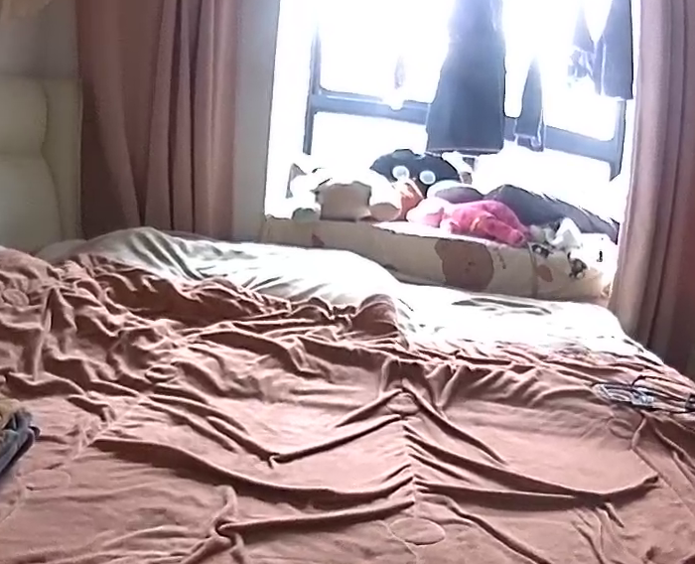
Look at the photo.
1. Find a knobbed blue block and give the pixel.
No knobbed blue block in this image
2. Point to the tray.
No tray visible
